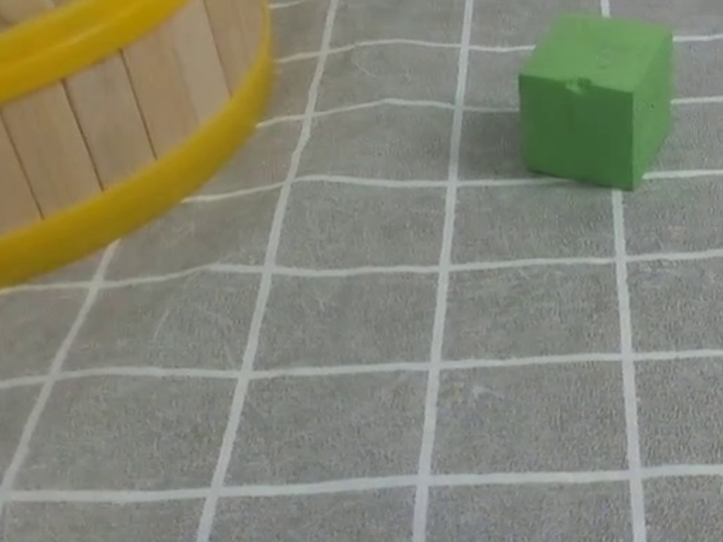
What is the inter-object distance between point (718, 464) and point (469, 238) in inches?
4.30

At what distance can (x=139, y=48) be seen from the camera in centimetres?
36.8

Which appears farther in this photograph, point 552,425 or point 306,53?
point 306,53

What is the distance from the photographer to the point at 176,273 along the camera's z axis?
1.207 feet

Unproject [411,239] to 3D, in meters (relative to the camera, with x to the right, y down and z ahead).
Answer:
(0.014, -0.009, 0.366)

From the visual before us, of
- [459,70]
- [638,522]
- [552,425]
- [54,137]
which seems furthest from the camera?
[459,70]

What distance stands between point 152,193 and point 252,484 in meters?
0.120

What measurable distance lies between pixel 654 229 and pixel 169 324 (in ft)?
0.441

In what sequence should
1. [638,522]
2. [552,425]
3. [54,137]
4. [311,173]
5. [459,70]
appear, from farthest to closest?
[459,70] → [311,173] → [54,137] → [552,425] → [638,522]

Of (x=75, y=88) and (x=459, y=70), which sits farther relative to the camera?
(x=459, y=70)

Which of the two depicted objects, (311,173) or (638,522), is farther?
(311,173)

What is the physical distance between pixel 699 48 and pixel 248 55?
0.483 ft

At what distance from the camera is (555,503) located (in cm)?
28.0

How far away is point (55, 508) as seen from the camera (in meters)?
0.304

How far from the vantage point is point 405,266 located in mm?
357

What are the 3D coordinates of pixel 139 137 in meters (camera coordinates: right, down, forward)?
(-0.062, -0.037, 0.381)

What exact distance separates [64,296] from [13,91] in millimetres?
57

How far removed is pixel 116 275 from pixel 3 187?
1.45 inches

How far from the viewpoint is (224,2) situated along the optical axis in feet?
1.319

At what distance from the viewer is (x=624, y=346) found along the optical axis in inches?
12.49

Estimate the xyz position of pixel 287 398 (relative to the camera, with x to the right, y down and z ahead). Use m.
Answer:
(-0.018, 0.032, 0.321)

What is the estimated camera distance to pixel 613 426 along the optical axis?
0.969 feet

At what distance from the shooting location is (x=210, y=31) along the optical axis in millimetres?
395
